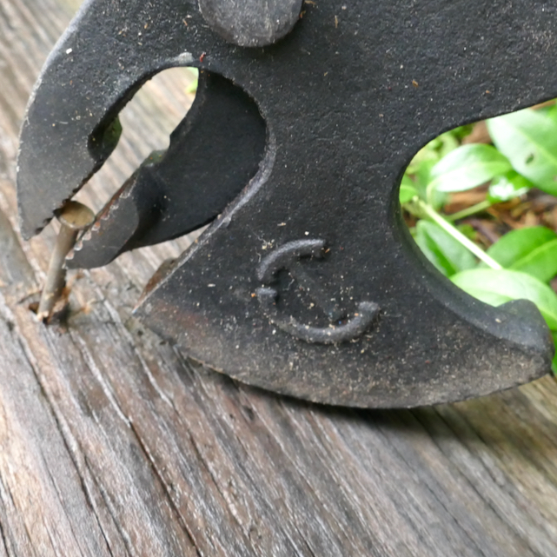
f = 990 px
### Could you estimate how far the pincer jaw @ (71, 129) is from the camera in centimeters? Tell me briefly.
About 16.4cm.

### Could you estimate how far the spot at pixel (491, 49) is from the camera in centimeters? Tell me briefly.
About 15.1cm.

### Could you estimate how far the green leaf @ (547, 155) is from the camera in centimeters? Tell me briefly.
About 22.2cm.

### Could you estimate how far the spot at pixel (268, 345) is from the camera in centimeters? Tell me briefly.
About 18.4cm.

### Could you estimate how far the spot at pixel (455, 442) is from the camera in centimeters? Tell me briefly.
About 19.0cm.

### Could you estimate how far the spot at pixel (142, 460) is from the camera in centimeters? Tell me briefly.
About 17.6cm.

